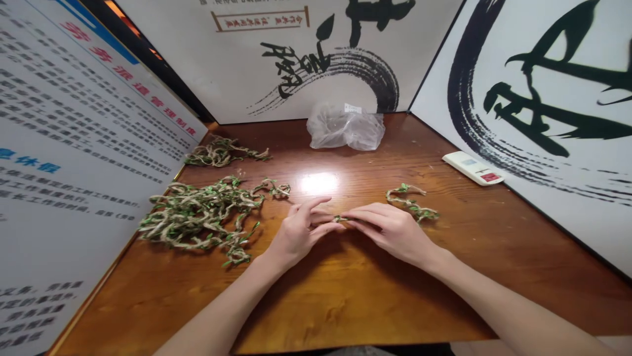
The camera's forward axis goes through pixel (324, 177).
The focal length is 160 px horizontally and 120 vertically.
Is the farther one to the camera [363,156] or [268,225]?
[363,156]

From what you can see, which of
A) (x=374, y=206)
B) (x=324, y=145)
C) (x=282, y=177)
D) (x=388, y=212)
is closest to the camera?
(x=388, y=212)

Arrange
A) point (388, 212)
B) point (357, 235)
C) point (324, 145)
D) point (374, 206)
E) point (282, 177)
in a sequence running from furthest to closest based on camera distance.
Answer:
point (324, 145) → point (282, 177) → point (357, 235) → point (374, 206) → point (388, 212)

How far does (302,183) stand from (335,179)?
76mm

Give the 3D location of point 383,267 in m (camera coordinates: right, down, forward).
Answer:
(0.093, 0.189, 0.246)

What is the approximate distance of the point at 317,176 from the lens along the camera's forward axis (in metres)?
0.374

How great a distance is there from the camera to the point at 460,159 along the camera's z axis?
364 millimetres

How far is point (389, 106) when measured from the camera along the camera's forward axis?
21.70 inches

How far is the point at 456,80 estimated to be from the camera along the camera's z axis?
382 millimetres

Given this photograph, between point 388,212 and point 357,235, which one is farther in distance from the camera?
point 357,235

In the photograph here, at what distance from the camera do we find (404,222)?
19.9cm

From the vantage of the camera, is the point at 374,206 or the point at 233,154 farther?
the point at 233,154

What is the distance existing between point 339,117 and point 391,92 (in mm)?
252

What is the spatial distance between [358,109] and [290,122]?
0.249 m

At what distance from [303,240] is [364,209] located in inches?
4.21

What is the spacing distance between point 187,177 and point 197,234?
214 millimetres

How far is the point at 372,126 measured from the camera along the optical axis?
0.425 m

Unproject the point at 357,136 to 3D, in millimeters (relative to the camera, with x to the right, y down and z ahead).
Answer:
(83, -139, 400)

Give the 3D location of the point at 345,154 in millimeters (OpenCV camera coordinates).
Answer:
(57, -84, 426)

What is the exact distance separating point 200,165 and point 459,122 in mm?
706

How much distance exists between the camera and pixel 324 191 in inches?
13.51

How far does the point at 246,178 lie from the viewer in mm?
382

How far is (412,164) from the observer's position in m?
0.389
